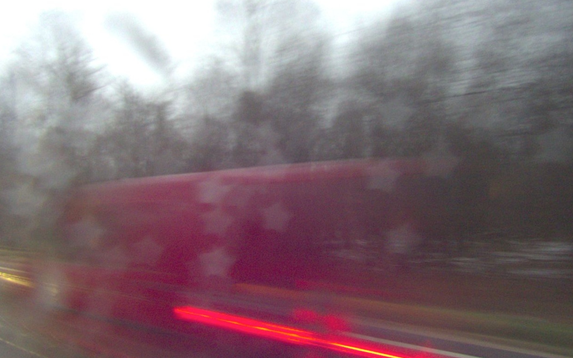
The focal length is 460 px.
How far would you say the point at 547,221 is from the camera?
77.9 inches

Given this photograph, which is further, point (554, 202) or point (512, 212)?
point (512, 212)

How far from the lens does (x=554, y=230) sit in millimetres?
1961

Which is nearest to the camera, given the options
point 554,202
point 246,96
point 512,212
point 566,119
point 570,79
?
point 554,202

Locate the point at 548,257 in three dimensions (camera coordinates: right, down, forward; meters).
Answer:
(1.02, 0.30, 1.92)

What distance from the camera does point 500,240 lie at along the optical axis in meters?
2.04

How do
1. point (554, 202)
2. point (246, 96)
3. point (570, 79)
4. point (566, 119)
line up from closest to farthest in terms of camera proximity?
point (554, 202), point (246, 96), point (570, 79), point (566, 119)

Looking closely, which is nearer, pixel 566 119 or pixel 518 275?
pixel 518 275

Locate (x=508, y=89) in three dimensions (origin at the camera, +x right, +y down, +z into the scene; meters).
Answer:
(5.33, -2.08, 11.94)

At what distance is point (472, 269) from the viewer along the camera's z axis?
6.81 feet

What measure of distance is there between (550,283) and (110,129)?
31443 millimetres

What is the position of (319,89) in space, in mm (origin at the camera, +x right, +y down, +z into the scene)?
(160, -438, 2412)

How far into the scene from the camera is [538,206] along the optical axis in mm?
1988

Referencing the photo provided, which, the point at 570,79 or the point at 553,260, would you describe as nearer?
the point at 553,260

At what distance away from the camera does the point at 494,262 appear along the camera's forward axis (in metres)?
2.02

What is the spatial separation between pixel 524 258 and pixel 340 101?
42.9 inches

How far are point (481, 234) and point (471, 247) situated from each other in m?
0.07

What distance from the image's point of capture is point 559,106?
1249cm

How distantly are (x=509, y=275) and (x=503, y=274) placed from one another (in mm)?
21

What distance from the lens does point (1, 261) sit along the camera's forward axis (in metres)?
14.1

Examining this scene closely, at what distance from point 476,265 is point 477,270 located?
0.06 feet

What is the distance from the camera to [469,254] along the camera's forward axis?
2078 millimetres

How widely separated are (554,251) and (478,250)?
10.7 inches
